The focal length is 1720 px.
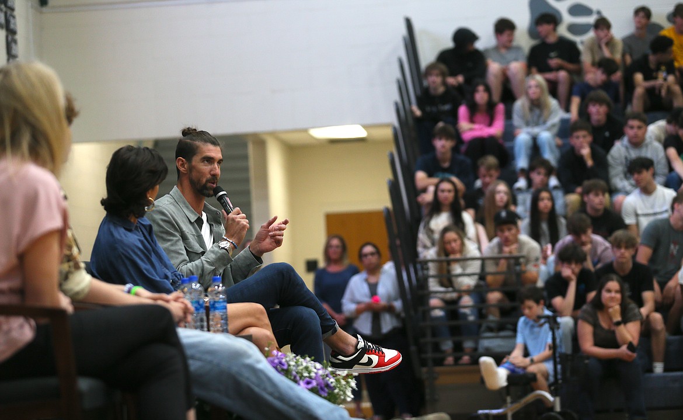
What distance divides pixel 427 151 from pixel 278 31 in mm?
1922

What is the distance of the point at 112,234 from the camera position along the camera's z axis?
488 centimetres

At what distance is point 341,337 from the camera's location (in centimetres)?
614

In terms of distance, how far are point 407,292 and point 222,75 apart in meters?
3.57

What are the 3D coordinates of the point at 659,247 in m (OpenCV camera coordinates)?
(2.14, 0.26, 11.58)

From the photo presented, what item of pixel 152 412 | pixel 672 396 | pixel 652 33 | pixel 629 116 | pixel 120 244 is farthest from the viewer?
pixel 652 33

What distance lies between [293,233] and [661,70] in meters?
6.78

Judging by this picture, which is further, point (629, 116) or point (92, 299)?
point (629, 116)

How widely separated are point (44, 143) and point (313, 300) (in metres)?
2.53

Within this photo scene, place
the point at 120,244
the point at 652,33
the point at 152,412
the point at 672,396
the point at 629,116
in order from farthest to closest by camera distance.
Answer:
the point at 652,33
the point at 629,116
the point at 672,396
the point at 120,244
the point at 152,412

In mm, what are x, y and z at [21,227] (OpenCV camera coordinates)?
(-623, 34, 3355)

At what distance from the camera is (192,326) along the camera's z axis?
514 cm

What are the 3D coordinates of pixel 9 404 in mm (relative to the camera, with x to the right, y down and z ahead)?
(-642, 375, 3324)

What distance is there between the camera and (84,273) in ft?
13.3

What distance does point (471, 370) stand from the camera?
451 inches

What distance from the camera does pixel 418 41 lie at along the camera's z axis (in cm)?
1544

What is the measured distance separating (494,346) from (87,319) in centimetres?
799

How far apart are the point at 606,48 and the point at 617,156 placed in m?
2.02

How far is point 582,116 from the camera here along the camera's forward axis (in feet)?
45.9

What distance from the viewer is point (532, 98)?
13789 millimetres

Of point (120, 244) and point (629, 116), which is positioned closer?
point (120, 244)

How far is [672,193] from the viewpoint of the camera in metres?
12.4
